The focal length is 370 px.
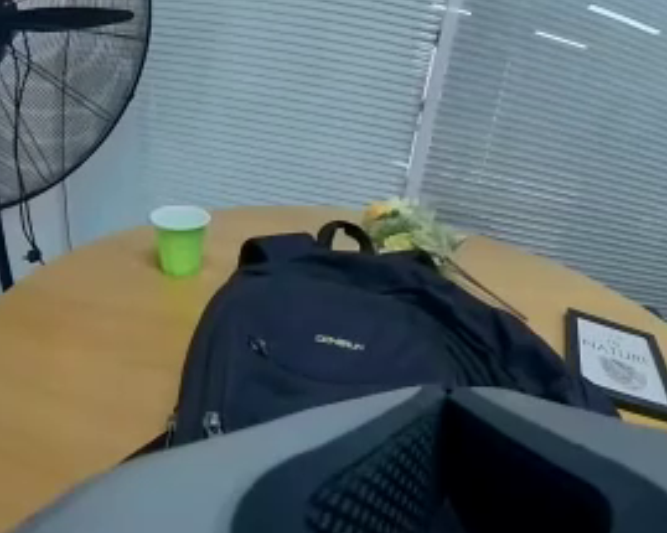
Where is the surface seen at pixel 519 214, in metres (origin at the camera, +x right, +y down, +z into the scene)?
(0.475, -0.128, 0.876)

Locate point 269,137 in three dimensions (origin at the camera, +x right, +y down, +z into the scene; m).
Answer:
(-0.170, -0.316, 0.919)

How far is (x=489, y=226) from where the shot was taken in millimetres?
907

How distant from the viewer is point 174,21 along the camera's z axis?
2.749 ft

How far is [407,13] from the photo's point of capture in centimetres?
72.6

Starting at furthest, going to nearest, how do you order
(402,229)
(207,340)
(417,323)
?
(402,229), (417,323), (207,340)

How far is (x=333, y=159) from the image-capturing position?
2.991 feet

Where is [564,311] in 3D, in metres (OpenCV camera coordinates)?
(0.360, 0.082, 0.524)

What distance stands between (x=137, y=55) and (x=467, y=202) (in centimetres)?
85.4

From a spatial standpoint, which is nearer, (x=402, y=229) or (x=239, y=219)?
(x=402, y=229)

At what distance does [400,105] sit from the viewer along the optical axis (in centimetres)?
82.2

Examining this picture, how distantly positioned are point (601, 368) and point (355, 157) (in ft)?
2.325

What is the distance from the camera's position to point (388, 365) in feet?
1.165

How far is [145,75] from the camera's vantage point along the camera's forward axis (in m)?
0.913

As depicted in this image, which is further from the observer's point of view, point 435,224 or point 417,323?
point 435,224

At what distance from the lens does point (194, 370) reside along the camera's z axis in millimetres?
253

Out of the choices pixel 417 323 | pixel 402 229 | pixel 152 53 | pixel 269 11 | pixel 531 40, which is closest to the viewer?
pixel 417 323

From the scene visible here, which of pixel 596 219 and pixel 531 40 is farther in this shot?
pixel 596 219

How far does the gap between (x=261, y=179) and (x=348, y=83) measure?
33.2 cm

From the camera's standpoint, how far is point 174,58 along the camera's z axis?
879mm

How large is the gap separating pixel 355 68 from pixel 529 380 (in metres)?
0.772

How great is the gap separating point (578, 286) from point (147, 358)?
679 millimetres

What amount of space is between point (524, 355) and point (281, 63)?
2.726 feet
